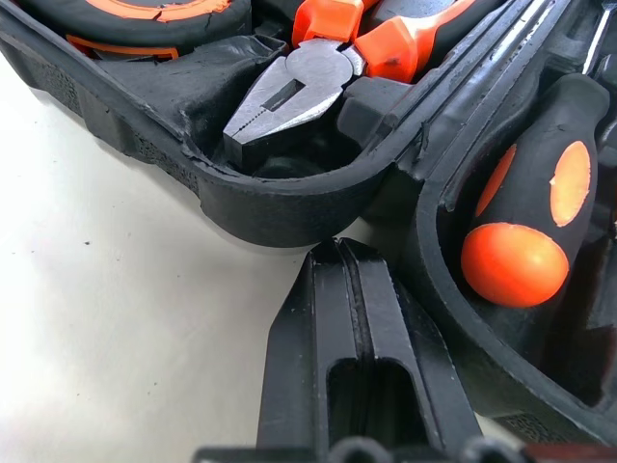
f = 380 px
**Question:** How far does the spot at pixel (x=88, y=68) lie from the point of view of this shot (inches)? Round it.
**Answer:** 3 inches

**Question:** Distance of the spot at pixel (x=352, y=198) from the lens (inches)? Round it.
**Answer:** 3 inches

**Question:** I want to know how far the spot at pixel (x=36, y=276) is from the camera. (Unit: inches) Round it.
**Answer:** 4 inches

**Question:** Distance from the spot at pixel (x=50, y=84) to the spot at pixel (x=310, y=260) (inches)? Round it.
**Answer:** 3 inches

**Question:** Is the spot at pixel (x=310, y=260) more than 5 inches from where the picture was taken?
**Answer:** no

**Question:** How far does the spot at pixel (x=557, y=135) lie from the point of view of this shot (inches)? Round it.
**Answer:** 3 inches

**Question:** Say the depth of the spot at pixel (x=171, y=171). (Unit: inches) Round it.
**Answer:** 3 inches

